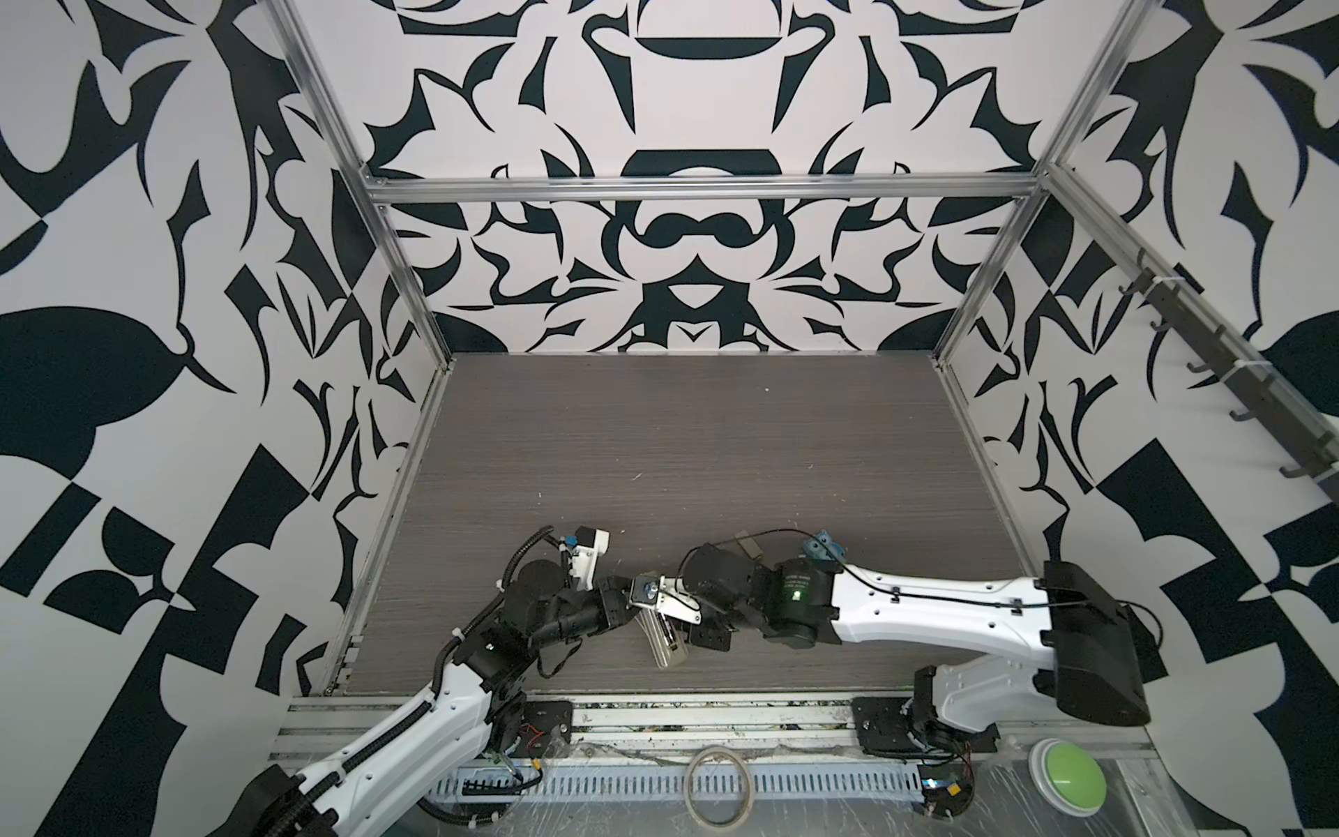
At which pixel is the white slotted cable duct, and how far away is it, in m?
(849, 780), 0.721 m
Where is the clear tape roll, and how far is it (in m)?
(750, 789), 0.694 m
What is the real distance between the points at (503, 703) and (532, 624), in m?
0.093
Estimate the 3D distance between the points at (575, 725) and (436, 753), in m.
0.244
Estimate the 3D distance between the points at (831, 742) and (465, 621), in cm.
53.4
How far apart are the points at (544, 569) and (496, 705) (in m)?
0.158
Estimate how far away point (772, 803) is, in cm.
70.0
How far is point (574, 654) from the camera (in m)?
0.716
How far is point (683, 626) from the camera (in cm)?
66.3
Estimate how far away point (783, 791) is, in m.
0.713
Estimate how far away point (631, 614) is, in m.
0.729
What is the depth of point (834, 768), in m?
0.730
